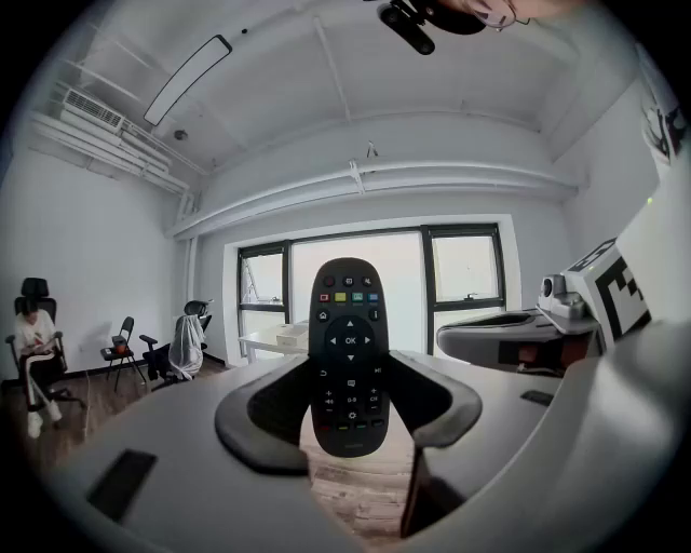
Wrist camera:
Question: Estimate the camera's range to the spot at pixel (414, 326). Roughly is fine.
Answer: The spot at pixel (414, 326) lies at roughly 1.7 m from the camera.

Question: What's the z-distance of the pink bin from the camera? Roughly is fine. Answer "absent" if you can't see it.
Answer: absent

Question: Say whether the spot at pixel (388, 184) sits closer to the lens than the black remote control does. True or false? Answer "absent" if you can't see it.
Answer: False.

